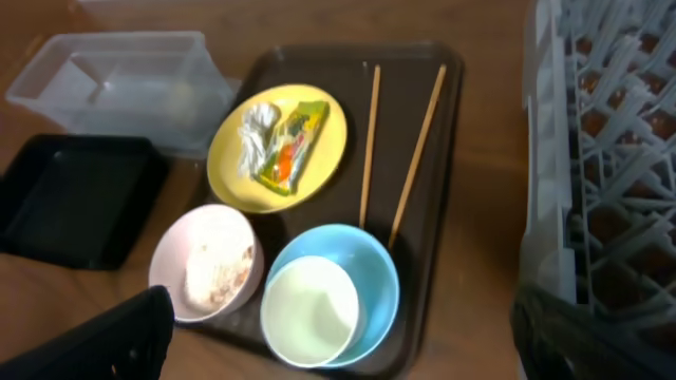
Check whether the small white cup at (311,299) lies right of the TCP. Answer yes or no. No
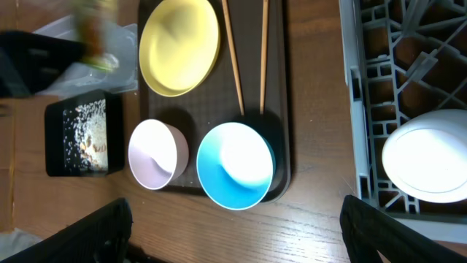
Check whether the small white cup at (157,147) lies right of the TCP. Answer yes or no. No
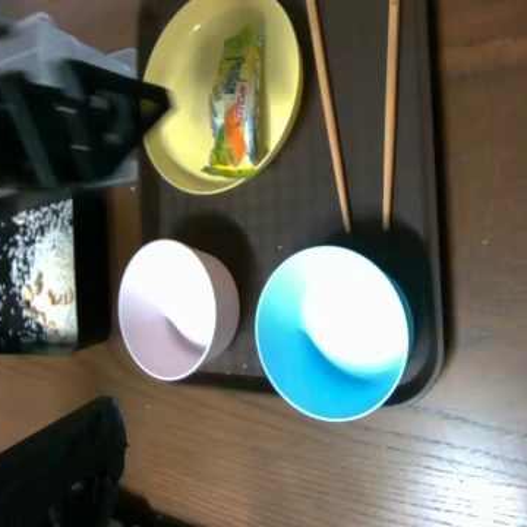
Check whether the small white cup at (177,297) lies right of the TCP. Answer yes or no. No
